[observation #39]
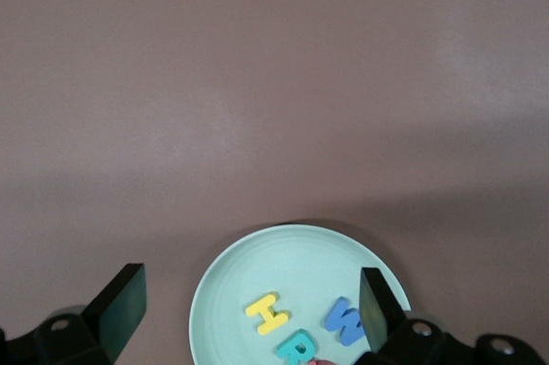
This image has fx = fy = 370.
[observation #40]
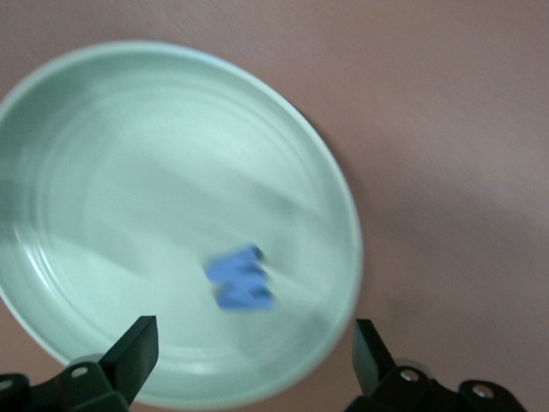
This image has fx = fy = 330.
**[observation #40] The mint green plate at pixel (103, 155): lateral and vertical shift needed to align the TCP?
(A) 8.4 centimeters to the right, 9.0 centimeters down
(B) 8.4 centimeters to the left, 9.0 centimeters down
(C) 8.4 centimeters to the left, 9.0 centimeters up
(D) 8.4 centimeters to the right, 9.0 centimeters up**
C

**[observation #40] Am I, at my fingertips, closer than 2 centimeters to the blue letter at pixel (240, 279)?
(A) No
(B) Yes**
A

